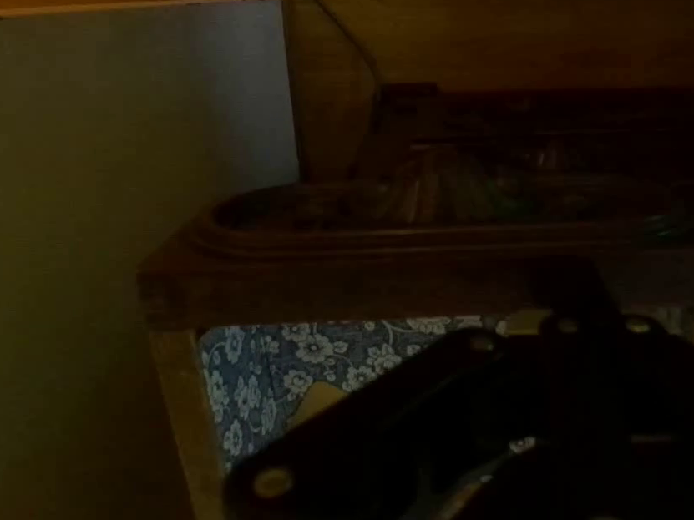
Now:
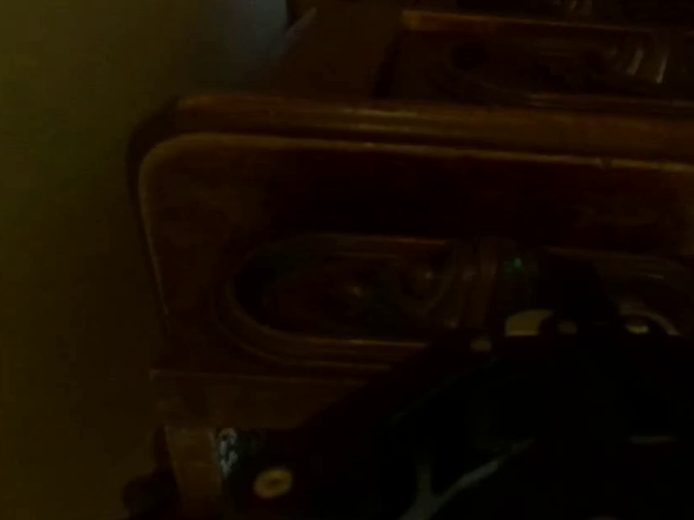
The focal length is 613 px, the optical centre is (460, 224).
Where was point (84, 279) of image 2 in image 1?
[133, 447]
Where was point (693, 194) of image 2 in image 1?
hidden
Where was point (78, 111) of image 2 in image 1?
[127, 300]
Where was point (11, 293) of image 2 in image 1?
[74, 472]
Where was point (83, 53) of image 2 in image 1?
[130, 250]
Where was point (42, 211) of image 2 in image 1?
[99, 393]
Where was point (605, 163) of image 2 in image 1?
hidden
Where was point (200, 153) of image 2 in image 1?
hidden
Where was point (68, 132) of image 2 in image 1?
[120, 319]
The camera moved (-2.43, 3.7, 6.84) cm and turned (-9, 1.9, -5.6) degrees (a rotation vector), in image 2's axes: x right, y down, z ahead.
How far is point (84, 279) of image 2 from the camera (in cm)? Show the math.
In image 1: (133, 447)
Lens distortion: small
Without the rotation = (133, 447) rotated by (9, -1.9, 5.6) degrees = (105, 314)
Disparity in y = 314 - 279 = 35 px
Pixels from centre = 314 - 224 = 90 px
Depth = (focal length × move down - pixels from centre × move ahead) / disparity = (613 × 3.7 - 90 × 6.84) / 35 = (2268.1 - 615.6) / 35 = 1652.5 / 35 = 47.2 cm
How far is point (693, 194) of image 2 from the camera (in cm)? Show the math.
In image 1: hidden, so can't triangulate
Estimated depth ≈ 22.5 cm
